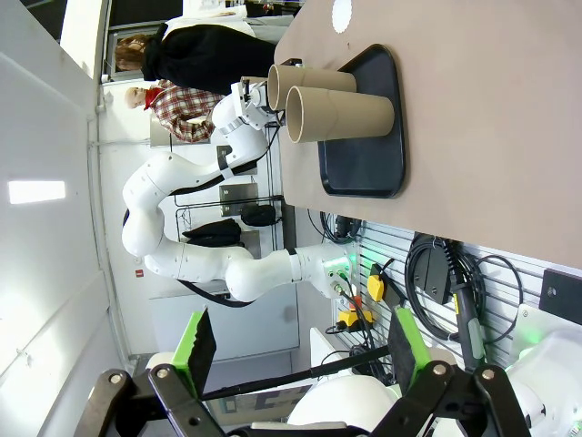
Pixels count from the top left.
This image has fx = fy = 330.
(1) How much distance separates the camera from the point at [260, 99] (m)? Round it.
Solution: 0.70 m or so.
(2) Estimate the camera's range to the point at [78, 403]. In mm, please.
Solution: 2312 mm from the camera.
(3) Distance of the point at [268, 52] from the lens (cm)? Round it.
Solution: Roughly 178 cm from the viewpoint.
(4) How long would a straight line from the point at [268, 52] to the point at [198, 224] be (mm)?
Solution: Around 2877 mm.
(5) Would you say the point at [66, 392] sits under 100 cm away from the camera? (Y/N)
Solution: N
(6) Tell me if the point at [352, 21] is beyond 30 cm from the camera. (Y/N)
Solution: Y
